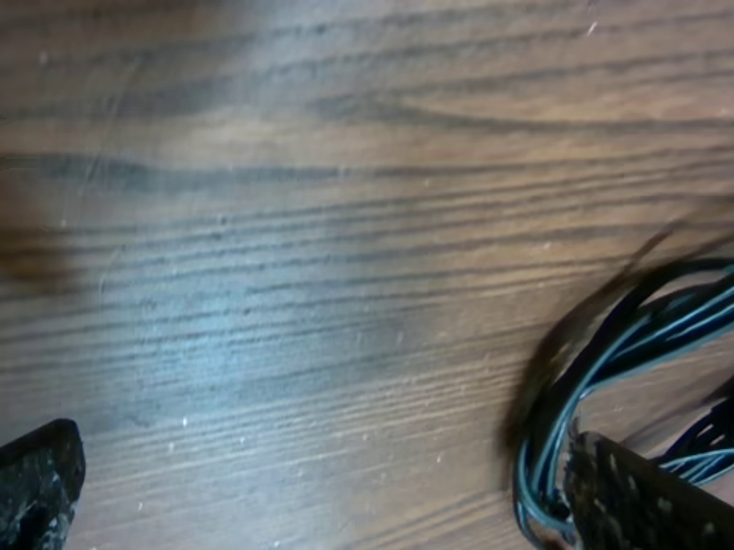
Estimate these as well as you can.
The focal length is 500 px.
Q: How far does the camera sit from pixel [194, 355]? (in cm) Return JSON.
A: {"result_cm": 12.3}
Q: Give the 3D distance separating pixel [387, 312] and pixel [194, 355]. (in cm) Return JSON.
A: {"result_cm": 5.2}
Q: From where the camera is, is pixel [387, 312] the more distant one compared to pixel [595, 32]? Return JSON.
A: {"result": true}
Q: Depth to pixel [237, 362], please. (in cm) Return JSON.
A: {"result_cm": 12.9}
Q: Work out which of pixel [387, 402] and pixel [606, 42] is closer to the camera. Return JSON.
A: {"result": "pixel [606, 42]"}
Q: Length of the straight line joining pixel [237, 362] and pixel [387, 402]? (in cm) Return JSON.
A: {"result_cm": 5.3}
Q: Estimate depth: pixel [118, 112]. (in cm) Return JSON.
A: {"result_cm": 8.7}
